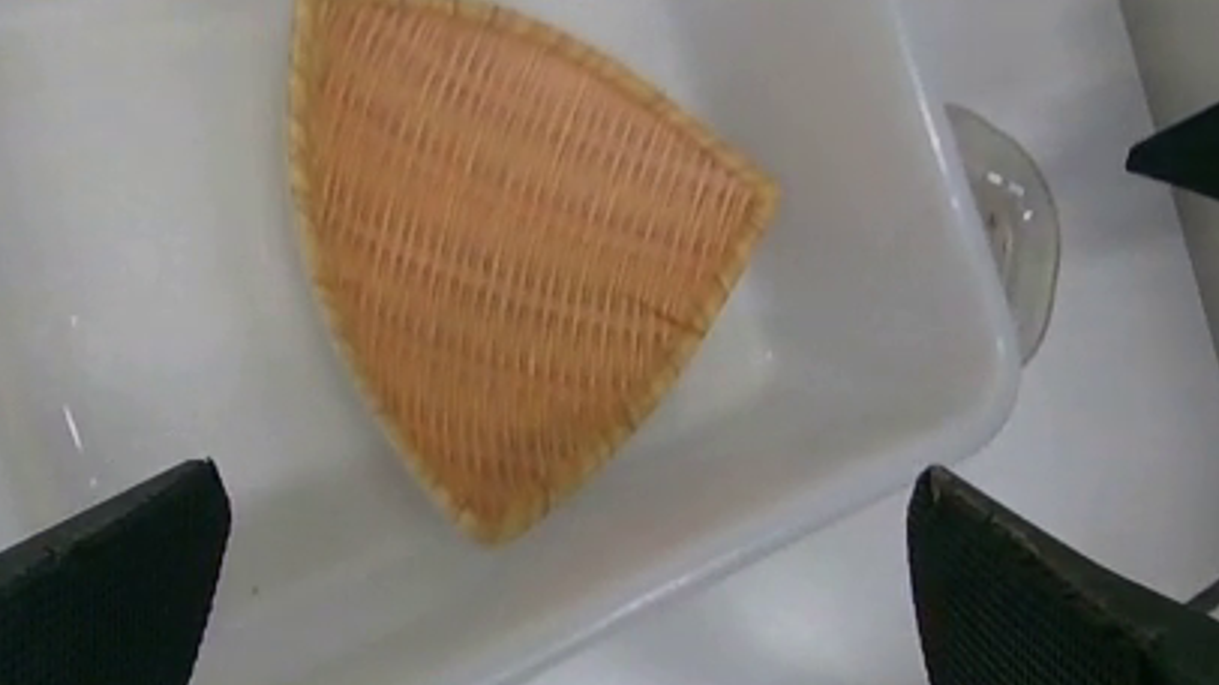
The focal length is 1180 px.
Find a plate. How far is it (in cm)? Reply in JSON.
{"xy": [517, 232], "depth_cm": 50.2}
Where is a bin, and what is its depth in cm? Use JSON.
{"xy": [908, 163], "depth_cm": 49.0}
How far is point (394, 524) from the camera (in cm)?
47.5
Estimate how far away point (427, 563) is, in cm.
47.0
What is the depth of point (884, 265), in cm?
51.4
